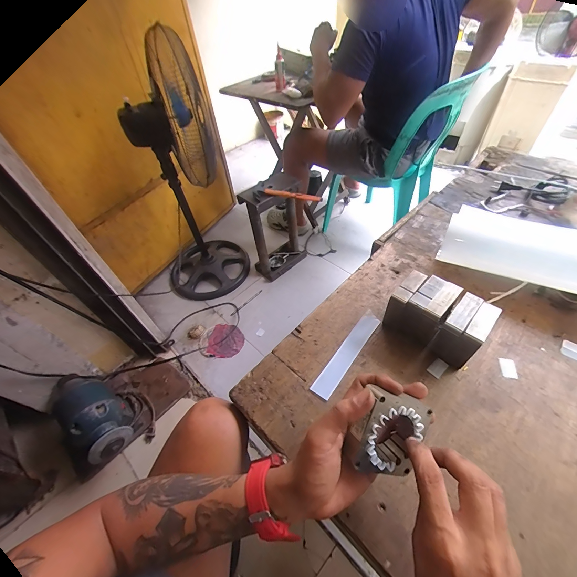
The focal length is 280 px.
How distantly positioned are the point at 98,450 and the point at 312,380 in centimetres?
64.3

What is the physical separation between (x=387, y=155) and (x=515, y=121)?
1.576m

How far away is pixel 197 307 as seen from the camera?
1421mm

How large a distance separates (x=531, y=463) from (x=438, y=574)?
0.211 m

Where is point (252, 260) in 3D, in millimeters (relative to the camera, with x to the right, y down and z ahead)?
(-201, -157, 1542)

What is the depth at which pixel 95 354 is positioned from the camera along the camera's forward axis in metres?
0.920

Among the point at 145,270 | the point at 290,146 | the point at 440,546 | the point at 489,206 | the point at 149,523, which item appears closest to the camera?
the point at 440,546

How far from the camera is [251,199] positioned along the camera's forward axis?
1.130 meters

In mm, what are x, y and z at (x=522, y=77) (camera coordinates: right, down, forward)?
(1506, -1362, 1782)

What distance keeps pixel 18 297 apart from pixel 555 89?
9.281 ft

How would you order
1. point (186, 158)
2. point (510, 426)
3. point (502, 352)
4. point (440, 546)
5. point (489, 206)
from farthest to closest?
point (186, 158)
point (489, 206)
point (502, 352)
point (510, 426)
point (440, 546)

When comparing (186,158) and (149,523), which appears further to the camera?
(186,158)

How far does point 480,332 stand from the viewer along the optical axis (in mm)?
350

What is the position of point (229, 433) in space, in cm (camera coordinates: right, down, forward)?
(-8.1, 20.0, 38.0)

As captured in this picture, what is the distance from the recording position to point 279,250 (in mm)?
1534

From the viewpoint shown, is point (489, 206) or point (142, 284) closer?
point (489, 206)

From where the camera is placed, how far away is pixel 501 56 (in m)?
1.865

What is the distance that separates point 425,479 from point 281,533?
0.146 meters

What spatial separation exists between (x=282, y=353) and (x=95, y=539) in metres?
0.289

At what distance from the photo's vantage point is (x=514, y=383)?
0.379 meters

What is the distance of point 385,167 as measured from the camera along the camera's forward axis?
3.658ft

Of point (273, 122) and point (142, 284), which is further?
point (273, 122)

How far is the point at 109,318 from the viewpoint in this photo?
87.3cm
